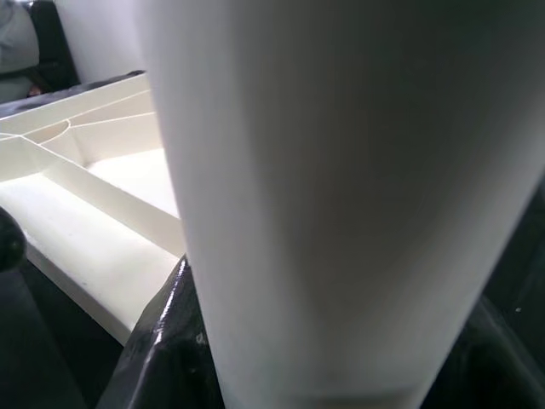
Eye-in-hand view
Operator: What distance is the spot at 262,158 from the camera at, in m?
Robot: 0.048 metres
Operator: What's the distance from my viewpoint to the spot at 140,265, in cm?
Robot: 14.4 centimetres
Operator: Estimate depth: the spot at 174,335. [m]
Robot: 0.058 metres
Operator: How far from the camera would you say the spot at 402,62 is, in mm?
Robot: 39 millimetres
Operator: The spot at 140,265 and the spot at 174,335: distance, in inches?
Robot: 3.7 inches
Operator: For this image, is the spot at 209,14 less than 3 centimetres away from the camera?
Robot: Nope
